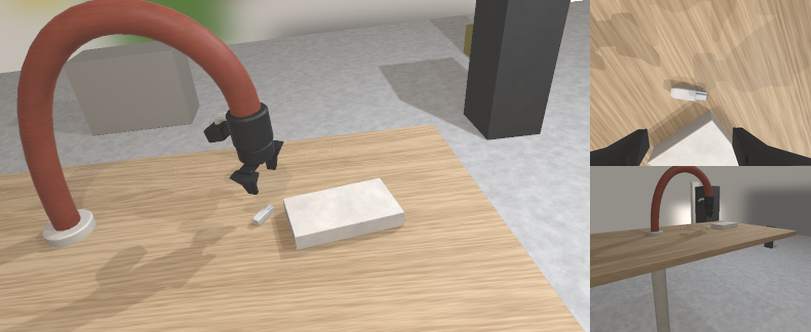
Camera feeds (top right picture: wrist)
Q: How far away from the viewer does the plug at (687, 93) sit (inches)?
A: 6.0 inches
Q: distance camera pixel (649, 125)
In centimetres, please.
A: 17.8 centimetres
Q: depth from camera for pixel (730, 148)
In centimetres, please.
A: 15.9 centimetres
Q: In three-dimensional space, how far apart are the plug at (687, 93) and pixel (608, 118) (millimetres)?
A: 128 millimetres
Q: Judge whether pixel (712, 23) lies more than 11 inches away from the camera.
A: no
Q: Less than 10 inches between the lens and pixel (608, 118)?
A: yes
